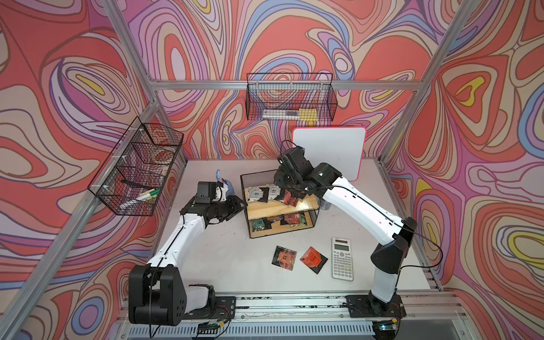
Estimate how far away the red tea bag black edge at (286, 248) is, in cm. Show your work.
Actual span ≈ 8.7 cm
Opposite edges: (276, 245), (296, 250)
Span in pixels = √((296 − 276)² + (250 − 245)²) = 21 px
Focal length ≈ 210 px
Depth = focal length × actual span ÷ span in pixels = 210 × 8.7 ÷ 21 = 87.0 cm
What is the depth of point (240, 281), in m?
0.824
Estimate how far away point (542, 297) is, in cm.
52.2
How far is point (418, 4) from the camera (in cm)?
72.1
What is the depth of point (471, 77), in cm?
69.4
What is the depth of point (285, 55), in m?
0.849
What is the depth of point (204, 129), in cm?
111.3
